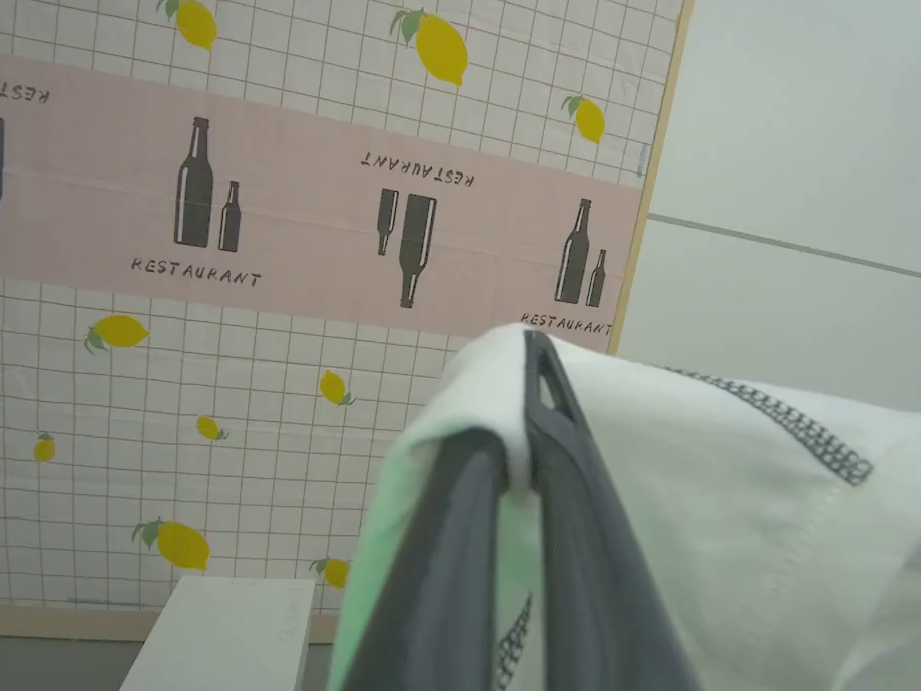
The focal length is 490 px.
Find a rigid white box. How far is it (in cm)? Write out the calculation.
Pixel: (224, 632)
Edge pixels: (150, 632), (309, 632)
Size in pixels = 309 - 150 = 159 px
Physical size ~ 22.4 cm
Depth = focal length * physical size / size in pixels = 490 * 22.4 / 159 = 69.0 cm
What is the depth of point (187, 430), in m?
0.76
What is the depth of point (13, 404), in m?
0.69
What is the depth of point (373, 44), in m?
0.70
